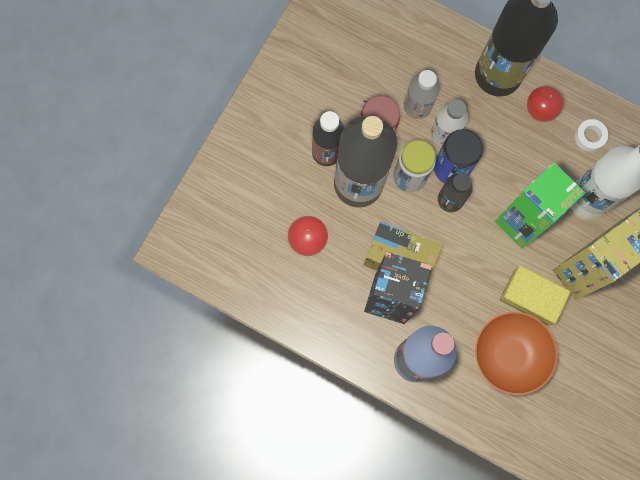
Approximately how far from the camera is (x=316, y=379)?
2.14m

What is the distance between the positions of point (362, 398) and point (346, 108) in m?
0.78

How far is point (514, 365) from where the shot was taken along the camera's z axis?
1552mm

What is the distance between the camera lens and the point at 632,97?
7.560 feet

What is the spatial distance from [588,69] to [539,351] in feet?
3.40

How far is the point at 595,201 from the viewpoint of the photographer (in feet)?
4.97

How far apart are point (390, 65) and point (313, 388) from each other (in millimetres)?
830

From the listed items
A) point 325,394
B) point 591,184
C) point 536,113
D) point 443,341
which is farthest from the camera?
point 325,394

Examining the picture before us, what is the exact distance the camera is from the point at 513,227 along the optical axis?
155.2 centimetres

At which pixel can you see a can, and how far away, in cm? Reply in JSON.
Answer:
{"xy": [458, 154], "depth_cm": 150.4}

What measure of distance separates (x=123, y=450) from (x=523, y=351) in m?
1.01

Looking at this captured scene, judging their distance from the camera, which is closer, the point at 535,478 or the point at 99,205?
the point at 535,478

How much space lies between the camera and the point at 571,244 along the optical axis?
160.2 centimetres

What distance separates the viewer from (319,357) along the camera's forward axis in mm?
1551

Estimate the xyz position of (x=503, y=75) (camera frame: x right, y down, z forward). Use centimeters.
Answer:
(31.4, -28.2, 156.3)

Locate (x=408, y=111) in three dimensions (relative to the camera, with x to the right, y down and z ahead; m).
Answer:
(0.158, -0.229, 1.628)

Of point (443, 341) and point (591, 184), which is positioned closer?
point (443, 341)

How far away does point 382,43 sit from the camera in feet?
5.49
